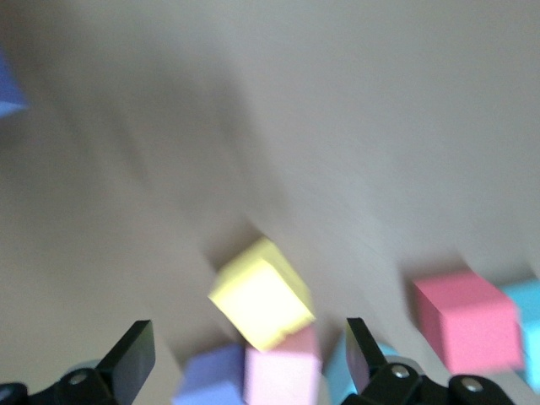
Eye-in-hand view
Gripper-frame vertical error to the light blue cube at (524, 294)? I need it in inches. Move 1.7in down.
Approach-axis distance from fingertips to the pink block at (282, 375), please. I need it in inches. 4.3in in the pointing direction.
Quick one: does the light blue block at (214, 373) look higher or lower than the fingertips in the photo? In the photo, the light blue block at (214, 373) appears lower than the fingertips.
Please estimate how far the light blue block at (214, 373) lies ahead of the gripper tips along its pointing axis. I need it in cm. Approx. 13.5cm.
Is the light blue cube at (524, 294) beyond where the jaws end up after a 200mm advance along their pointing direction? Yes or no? No.
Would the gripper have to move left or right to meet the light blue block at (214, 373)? Looks like left.
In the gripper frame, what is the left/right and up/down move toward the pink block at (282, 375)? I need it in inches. The gripper should go 0.8in right and 4.1in down.
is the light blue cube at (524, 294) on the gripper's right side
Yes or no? Yes.
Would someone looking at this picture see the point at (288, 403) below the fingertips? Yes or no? Yes.
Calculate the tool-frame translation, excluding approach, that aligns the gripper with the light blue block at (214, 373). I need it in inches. Shift 1.7in left and 4.7in down.
